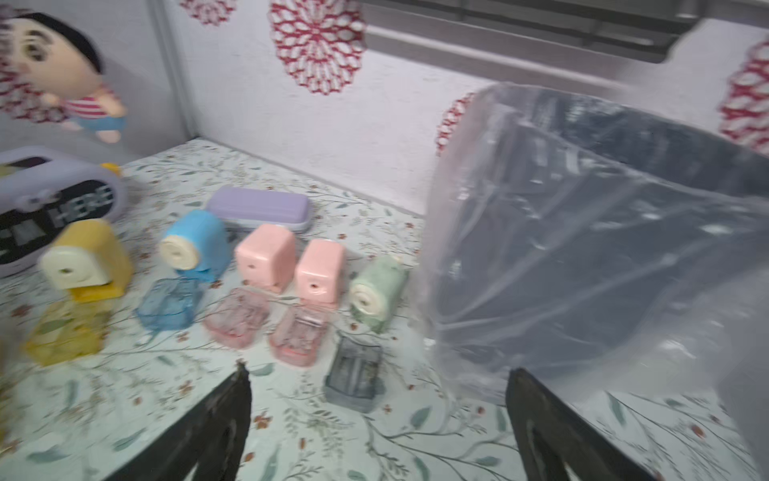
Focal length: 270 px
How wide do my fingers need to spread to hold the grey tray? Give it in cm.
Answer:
6.5 cm.
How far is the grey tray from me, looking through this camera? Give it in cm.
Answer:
33.0 cm.
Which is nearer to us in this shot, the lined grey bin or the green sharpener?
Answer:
The lined grey bin.
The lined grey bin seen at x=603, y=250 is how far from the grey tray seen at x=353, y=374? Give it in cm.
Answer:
28.0 cm.
